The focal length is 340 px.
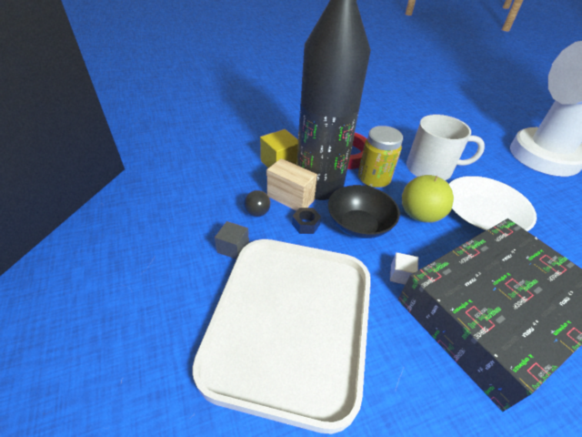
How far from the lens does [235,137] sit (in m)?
0.711

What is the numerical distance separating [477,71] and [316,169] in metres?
0.797

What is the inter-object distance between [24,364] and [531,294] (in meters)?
0.577

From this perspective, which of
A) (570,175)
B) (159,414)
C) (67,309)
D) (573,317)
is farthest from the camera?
(570,175)

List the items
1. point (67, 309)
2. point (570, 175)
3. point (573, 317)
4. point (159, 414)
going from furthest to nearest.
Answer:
point (570, 175), point (67, 309), point (573, 317), point (159, 414)

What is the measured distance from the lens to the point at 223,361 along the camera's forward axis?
0.380 meters

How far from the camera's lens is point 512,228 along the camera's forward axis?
471 millimetres

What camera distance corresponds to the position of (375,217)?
0.552 meters

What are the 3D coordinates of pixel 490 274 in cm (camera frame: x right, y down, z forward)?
(24.3, 6.8, 41.3)

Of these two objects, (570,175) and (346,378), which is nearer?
(346,378)

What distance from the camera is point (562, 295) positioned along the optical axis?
0.396 metres

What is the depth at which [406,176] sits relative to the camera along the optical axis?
64.0 cm

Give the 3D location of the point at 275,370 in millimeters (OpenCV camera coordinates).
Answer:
(-17, 168, 376)

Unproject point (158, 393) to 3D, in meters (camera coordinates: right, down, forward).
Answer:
(-0.139, 0.184, 0.357)

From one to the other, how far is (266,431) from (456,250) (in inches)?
12.15

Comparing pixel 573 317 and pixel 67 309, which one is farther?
pixel 67 309

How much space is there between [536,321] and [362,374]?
0.200 m

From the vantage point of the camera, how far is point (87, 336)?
397mm

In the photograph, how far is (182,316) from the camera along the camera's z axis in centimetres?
42.0

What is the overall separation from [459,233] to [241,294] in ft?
1.165

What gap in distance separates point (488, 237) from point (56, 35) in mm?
625

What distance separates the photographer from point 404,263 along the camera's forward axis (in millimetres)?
456

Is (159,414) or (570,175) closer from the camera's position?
(159,414)
